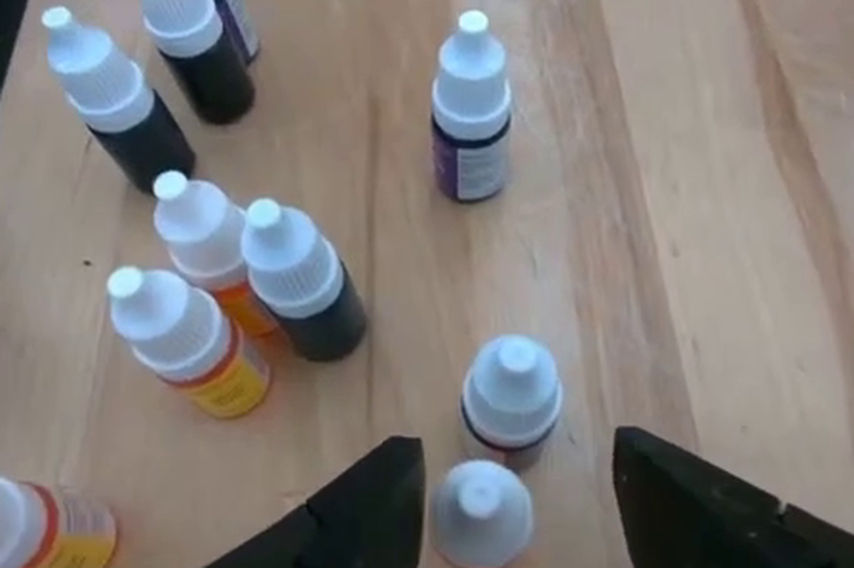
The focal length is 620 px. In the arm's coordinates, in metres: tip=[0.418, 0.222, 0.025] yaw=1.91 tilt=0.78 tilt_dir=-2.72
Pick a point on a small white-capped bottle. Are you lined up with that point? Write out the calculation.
Small white-capped bottle: pixel (189, 344)
Going straight down, the gripper lands at: (521, 450)
Error right in the image ≈ -0.060 m
Error up in the image ≈ 0.019 m
Image right, in the arm's axes = (cos(yaw), sin(yaw)) = (cos(1.91), sin(1.91)) = (-0.333, 0.943)
Image up, in the arm's axes = (-sin(yaw), cos(yaw)) = (-0.943, -0.333)
Move = error right × image right + error up × image up = -0.060 × (-0.333, 0.943) + 0.019 × (-0.943, -0.333) = (0.002, -0.063) m
Target = tip + move = (0.418, 0.222) + (0.002, -0.063) = (0.420, 0.159) m
Distance to move = √(0.002² + (-0.063)²) = 0.063 m
Lined up (within 0.02 m)? 0.063 ≥ 0.02, so no
